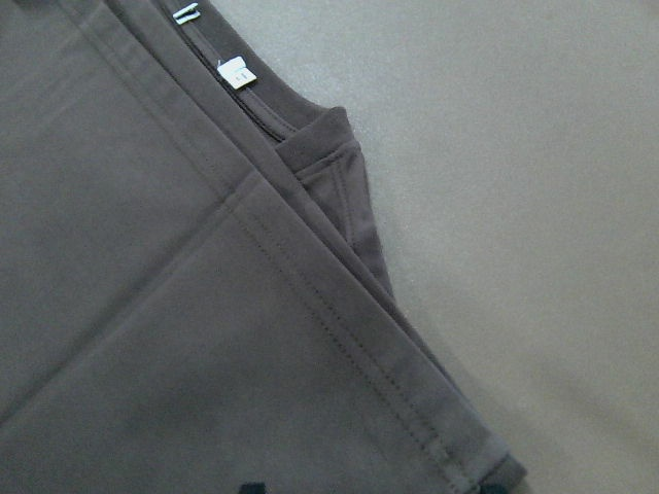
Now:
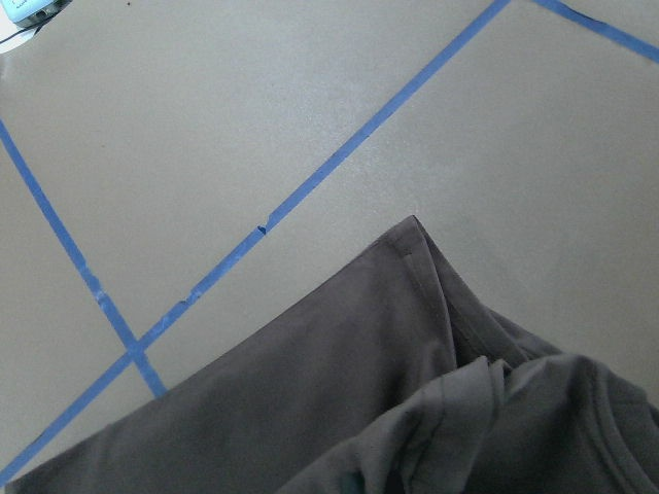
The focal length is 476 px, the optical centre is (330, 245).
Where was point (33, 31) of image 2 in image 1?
out of view
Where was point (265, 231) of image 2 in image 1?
out of view
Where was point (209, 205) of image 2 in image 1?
out of view
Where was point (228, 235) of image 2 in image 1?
out of view
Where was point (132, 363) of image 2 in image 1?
out of view
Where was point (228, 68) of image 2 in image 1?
out of view
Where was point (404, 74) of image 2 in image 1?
out of view
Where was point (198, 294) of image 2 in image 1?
out of view
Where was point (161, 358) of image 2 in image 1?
out of view
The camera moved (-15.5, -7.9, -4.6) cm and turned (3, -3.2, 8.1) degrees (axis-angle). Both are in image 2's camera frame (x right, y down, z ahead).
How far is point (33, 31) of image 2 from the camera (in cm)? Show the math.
In image 1: out of view, so can't triangulate
Estimated depth ≈ 53.3 cm
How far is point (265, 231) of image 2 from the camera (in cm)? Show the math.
In image 1: out of view, so can't triangulate
Estimated depth ≈ 34.9 cm
